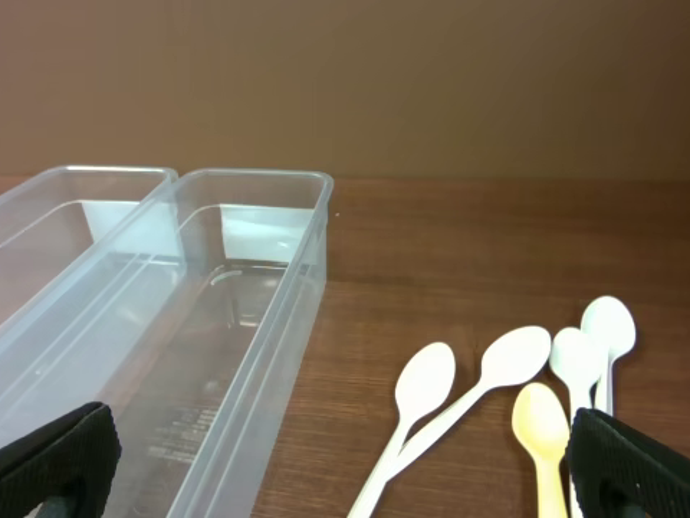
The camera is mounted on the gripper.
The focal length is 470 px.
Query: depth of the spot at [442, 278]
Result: ~42.6 cm.
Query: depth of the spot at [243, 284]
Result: ~42.4 cm.
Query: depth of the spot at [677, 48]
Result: ~50.0 cm.
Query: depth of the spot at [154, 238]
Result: ~40.0 cm.
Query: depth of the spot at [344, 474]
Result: ~26.9 cm.
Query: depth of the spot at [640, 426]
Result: ~29.0 cm.
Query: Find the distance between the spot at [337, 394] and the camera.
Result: ~31.8 cm.
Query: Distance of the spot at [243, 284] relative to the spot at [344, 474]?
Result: ~20.6 cm.
